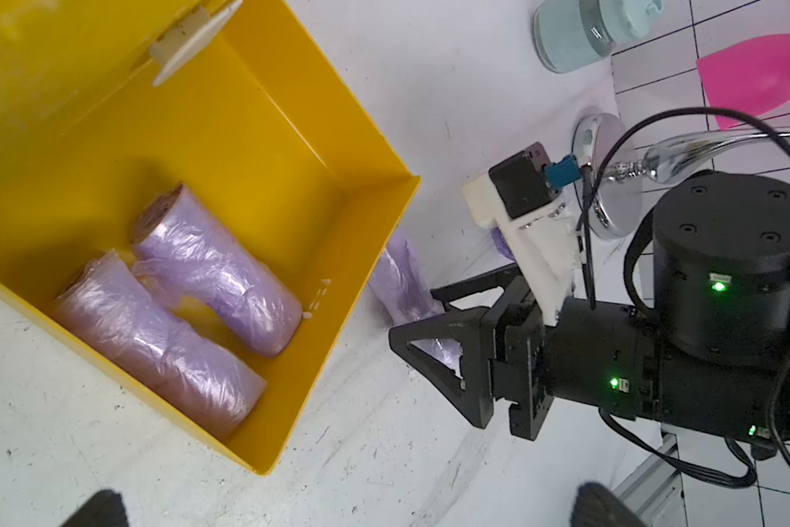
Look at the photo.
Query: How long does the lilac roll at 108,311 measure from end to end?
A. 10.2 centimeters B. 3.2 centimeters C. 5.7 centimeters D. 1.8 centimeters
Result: A.
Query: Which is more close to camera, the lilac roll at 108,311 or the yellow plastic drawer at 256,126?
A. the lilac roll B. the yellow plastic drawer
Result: A.
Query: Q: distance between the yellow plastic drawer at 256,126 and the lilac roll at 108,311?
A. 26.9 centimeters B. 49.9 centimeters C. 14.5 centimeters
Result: C.
